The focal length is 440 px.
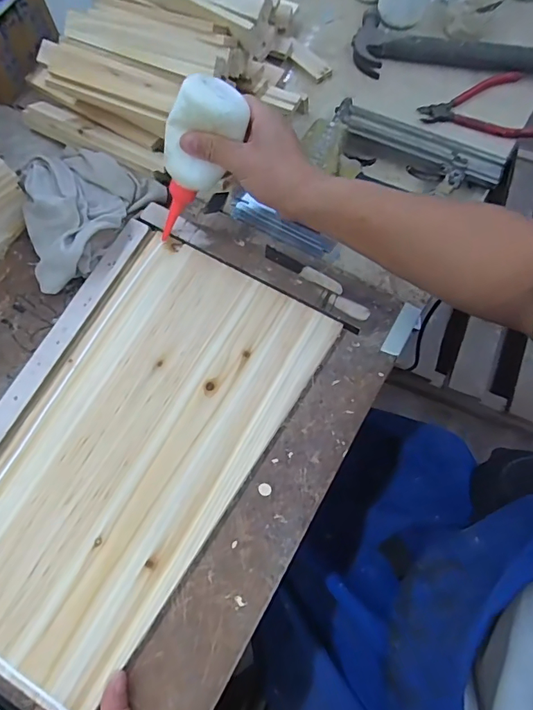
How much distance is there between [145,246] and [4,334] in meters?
0.179

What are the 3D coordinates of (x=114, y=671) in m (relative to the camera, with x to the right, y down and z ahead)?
(-0.127, 0.265, 0.367)

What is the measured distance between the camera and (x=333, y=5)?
63.9 centimetres

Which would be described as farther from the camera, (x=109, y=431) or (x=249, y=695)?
(x=249, y=695)

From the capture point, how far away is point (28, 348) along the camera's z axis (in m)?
0.480

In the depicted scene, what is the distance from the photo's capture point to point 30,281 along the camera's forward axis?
508mm

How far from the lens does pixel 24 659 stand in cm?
37.3

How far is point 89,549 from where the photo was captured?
400 millimetres

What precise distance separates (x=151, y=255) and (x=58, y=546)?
1.018ft

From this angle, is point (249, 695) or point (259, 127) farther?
point (249, 695)

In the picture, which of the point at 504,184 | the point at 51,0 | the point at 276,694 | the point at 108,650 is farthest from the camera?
the point at 504,184

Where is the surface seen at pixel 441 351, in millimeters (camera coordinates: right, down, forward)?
(419, -8, 1058)

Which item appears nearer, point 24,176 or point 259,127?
point 259,127

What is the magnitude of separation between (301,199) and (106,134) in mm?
296

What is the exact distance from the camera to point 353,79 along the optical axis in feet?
1.961

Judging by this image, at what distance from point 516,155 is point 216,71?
3.661ft

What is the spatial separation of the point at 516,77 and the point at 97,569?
2.479ft

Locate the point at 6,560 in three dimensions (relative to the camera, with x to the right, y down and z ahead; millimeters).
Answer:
(-235, 186, 400)

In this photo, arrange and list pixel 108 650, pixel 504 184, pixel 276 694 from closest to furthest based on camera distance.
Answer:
1. pixel 108 650
2. pixel 276 694
3. pixel 504 184

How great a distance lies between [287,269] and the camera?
48.8 centimetres

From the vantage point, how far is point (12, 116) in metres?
0.607

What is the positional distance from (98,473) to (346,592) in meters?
0.275

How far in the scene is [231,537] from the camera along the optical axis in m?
0.411
